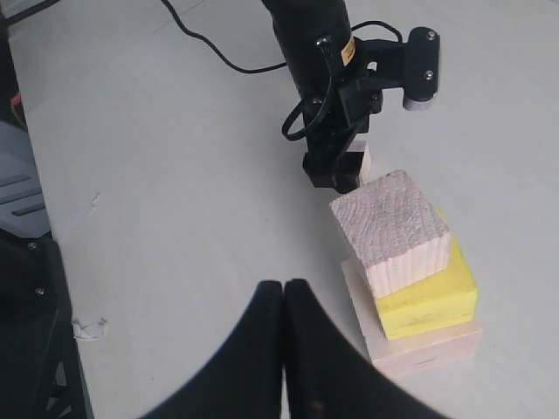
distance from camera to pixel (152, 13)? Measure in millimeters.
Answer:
810mm
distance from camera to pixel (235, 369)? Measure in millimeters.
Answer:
75mm
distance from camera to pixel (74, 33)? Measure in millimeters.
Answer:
858mm
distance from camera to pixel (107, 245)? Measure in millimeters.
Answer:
539mm
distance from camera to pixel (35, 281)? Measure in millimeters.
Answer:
491mm
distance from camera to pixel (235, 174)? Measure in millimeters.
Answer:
543mm
